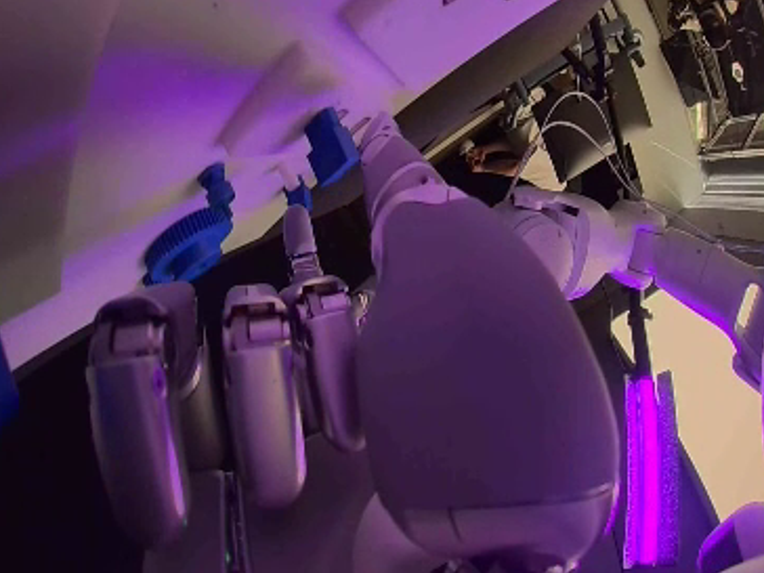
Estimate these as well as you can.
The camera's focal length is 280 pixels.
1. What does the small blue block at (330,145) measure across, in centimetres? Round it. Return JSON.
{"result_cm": 2}
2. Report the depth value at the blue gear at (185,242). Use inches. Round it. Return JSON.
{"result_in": 6}
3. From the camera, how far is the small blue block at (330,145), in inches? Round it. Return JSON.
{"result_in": 5}
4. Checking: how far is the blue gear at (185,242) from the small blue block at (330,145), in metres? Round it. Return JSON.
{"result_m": 0.10}
